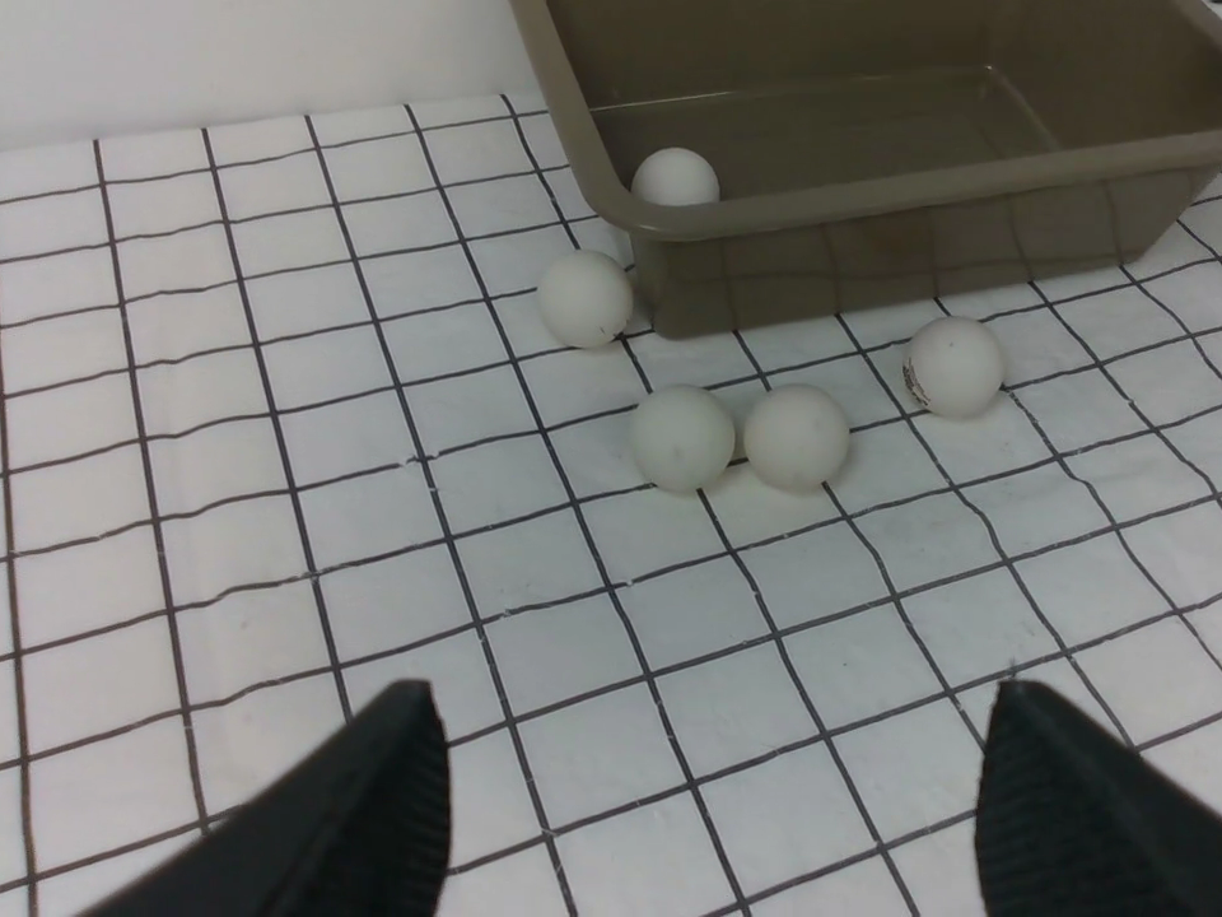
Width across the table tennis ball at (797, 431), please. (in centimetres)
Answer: 3.9 cm
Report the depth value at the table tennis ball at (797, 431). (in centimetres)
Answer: 42.8 cm
